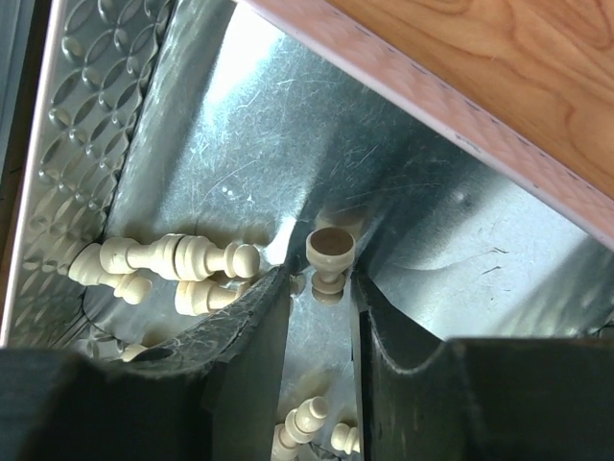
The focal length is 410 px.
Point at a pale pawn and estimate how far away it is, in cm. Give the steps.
Position in the image: (130, 285)
Edges: (77, 257), (147, 292)
Span in the image = sqrt((147 - 77)^2 + (292 - 257)^2) = 78 px
Physical span: about 2.8 cm
Depth = focal length * physical span / span in the image = 410 * 2.8 / 78 = 14.7 cm
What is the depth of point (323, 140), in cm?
12.8
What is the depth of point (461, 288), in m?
0.146
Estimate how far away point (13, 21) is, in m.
0.108
